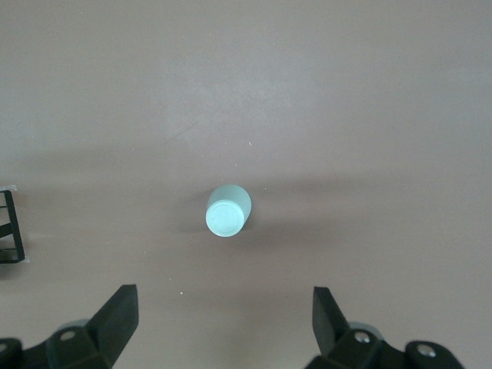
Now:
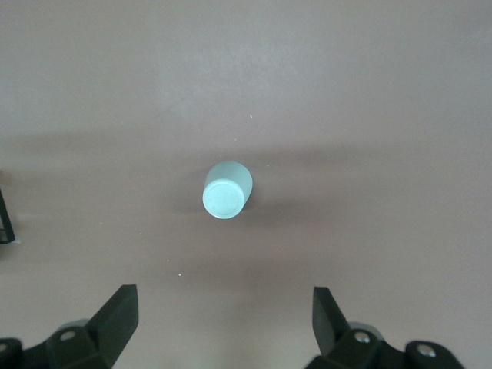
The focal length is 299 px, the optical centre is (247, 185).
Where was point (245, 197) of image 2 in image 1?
[245, 217]
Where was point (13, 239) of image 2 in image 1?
[23, 258]
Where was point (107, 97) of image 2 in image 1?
[119, 126]
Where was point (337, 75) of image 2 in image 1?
[327, 108]
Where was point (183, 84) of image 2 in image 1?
[189, 115]
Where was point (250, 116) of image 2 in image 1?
[249, 144]
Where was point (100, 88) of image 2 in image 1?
[113, 118]
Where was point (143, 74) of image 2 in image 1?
[153, 106]
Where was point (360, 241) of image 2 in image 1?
[352, 260]
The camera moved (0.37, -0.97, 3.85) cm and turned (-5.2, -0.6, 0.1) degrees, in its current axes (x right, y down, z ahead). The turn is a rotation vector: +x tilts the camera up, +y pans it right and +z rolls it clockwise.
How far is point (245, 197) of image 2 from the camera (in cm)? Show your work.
In image 1: (245, 217)
Lens distortion: small
Without the rotation = (245, 217) rotated by (5.2, 0.6, -0.1) degrees = (248, 190)
Disparity in y = 190 - 197 = -7 px, too small to triangulate
Depth by eye ≈ 41.2 cm
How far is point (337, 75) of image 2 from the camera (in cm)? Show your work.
In image 1: (327, 108)
Lens distortion: small
Without the rotation = (327, 108) rotated by (5.2, 0.6, -0.1) degrees = (333, 78)
Disparity in x = 333 - 337 = -4 px, too small to triangulate
Depth by eye ≈ 43.0 cm
